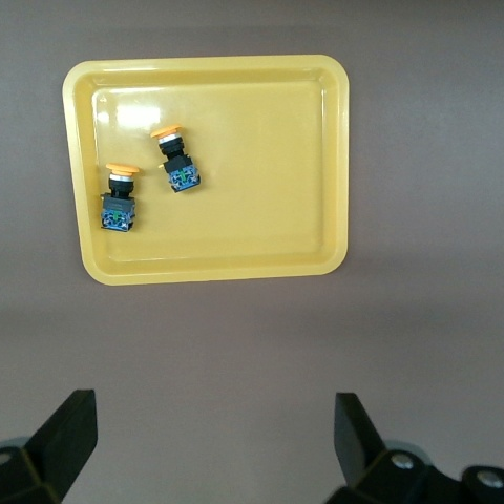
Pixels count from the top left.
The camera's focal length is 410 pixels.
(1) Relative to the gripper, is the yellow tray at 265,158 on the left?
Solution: no
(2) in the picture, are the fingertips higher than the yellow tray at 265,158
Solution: no
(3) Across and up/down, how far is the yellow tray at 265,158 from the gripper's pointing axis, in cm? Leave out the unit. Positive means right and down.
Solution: (3.8, -13.9)
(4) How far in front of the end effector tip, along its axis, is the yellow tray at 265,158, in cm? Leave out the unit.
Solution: 37.3
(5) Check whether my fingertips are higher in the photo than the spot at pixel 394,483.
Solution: yes
